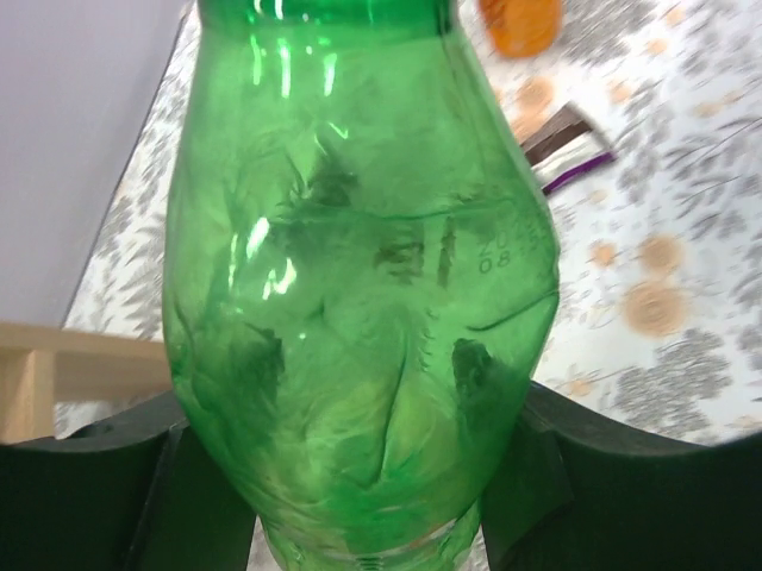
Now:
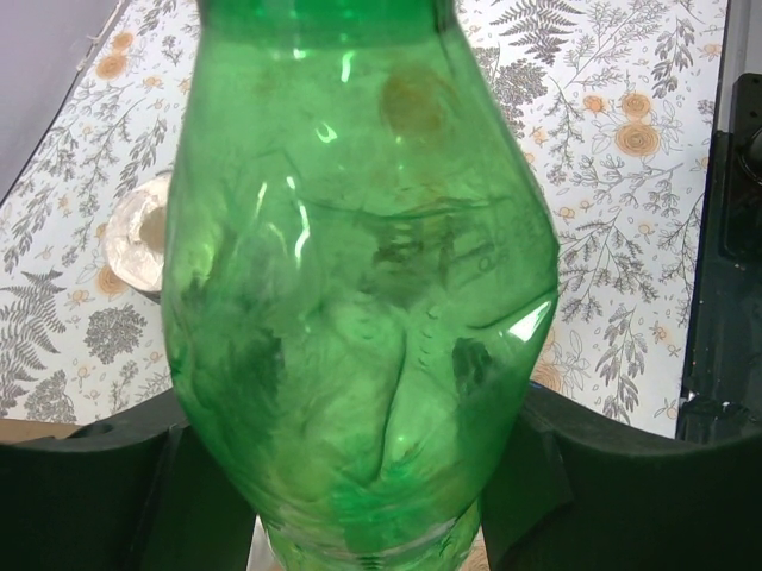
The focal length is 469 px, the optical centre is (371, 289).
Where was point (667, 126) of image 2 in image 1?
out of view
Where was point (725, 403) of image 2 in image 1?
out of view
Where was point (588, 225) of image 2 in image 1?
[735, 122]
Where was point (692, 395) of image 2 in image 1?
out of view
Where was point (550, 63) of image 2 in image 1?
out of view
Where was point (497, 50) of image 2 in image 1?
out of view
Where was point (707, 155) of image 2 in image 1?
out of view
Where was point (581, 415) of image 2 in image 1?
on the gripper
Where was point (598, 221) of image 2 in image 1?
[749, 116]
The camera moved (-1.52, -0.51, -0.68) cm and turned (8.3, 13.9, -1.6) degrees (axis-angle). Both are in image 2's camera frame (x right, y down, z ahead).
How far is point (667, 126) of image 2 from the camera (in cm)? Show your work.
Match in image 1: out of view, so can't triangulate
Depth ~ 44.7 cm
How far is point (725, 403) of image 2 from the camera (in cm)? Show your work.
Match in image 1: out of view, so can't triangulate
Depth ~ 36.0 cm
